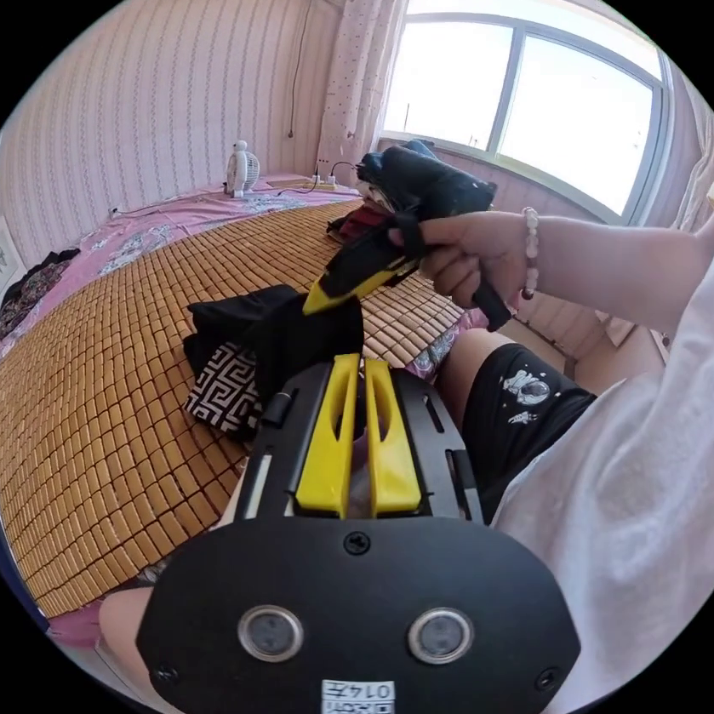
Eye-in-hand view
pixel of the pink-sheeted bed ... (168, 232)
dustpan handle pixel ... not in frame
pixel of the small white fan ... (239, 168)
